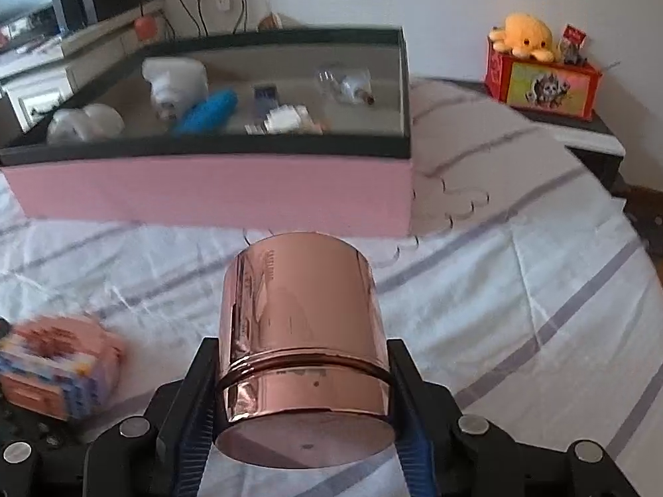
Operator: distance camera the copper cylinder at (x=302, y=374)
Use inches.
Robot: 3.3 in or so.
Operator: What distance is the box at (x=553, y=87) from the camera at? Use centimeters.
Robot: Close to 91.1 cm.
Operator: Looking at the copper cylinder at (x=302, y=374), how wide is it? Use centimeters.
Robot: 4.1 cm, roughly.
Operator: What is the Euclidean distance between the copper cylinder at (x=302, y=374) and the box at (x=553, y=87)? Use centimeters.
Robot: My estimate is 118.1 cm.
